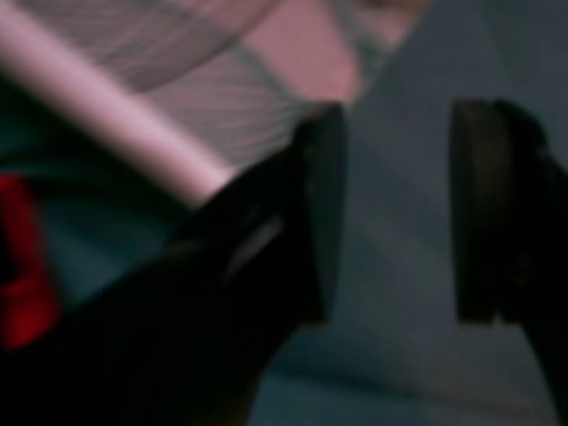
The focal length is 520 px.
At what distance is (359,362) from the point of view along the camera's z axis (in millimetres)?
180

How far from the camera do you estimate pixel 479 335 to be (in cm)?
17.2

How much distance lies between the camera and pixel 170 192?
17.4 centimetres

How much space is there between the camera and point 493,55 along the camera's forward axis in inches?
6.26

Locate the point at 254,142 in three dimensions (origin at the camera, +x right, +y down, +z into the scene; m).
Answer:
(-0.008, -0.023, 0.174)

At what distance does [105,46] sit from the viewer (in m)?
0.18

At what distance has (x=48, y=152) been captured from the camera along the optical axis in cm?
18.4

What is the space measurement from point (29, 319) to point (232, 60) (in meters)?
0.10

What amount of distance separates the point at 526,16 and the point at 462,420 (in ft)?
0.47

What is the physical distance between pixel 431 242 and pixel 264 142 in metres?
0.07

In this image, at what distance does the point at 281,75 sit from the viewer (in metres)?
0.17

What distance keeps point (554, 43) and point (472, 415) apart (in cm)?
13.4

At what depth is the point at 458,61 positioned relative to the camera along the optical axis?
16.1cm

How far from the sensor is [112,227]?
0.608 feet

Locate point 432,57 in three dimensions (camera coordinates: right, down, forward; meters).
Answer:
(0.048, -0.051, 0.163)

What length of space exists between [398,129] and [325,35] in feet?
0.12

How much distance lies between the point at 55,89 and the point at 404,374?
139 millimetres

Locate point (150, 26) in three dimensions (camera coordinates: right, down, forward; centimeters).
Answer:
(-4.0, -5.9, 17.4)
